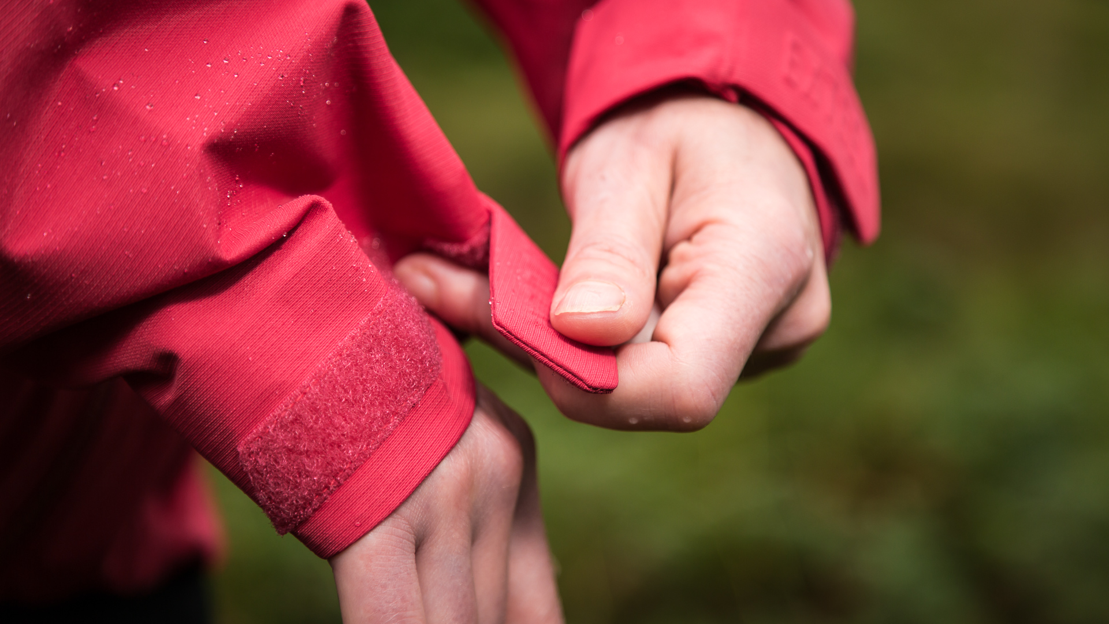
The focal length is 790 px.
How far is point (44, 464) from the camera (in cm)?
31.6
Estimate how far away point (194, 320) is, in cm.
23.1
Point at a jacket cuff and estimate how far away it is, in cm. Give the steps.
Position in the image: (397, 457)
Edges: (319, 555), (468, 362)
Span in pixels = sqrt((468 - 319)**2 + (555 - 362)**2) = 244 px
Physical span ~ 7.5 cm
Depth = focal length * physical span / span in pixels = 790 * 7.5 / 244 = 24.3 cm
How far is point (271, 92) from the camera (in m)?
0.236
